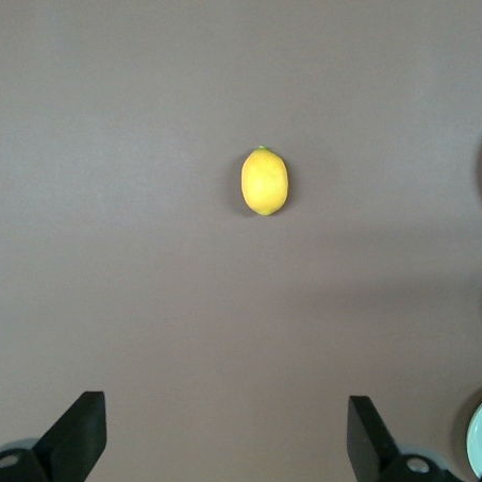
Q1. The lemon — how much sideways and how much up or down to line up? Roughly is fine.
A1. right by 2 cm, up by 14 cm

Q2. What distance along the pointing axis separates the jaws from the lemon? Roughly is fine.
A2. 38 cm

